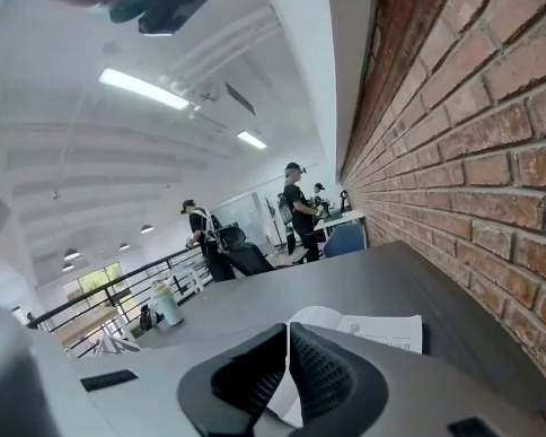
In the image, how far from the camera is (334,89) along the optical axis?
1.866 feet

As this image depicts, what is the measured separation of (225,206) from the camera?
5317 millimetres

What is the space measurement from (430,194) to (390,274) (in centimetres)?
27.9

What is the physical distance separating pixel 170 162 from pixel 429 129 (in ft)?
16.539

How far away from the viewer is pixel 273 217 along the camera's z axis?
16.671 ft

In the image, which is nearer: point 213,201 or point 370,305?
point 370,305

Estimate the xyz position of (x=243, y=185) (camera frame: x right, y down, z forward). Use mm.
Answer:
(-896, -984, 5126)

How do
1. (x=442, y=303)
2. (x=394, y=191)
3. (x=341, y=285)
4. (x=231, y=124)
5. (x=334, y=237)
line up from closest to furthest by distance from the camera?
(x=442, y=303) < (x=341, y=285) < (x=394, y=191) < (x=334, y=237) < (x=231, y=124)

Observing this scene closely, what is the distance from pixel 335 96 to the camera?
60.7 cm

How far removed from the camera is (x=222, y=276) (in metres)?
2.670

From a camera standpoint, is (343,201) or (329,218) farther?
(343,201)

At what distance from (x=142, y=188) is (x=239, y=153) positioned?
3.126 m

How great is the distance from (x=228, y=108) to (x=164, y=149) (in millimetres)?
2224

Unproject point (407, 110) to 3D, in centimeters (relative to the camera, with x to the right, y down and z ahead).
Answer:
(36.2, -31.5, 36.0)

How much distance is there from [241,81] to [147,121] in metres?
1.776

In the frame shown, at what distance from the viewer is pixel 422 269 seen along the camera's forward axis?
1.340 ft

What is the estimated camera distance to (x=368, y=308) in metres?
0.360

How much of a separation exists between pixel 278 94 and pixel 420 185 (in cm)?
323.4

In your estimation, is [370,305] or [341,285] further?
[341,285]

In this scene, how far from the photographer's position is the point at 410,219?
0.566 meters

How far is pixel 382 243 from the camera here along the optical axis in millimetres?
1151

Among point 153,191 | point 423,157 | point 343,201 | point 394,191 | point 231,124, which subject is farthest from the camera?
point 153,191

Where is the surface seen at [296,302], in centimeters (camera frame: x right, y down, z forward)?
(7.6, 28.1, 53.0)
